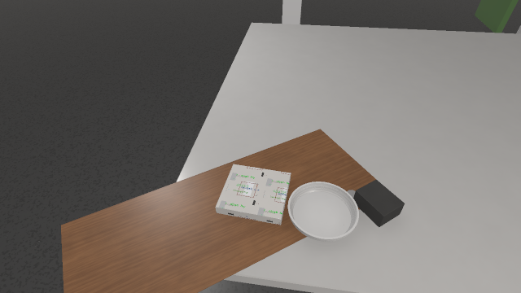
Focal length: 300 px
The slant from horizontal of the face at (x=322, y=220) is 0 deg.
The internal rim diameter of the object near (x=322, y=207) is 0.128 meters.
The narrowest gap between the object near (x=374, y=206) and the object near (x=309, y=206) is 0.008 meters.
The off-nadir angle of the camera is 48 deg.
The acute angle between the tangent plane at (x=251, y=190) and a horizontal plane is 0 deg.
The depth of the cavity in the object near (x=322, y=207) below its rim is 0.019 meters.
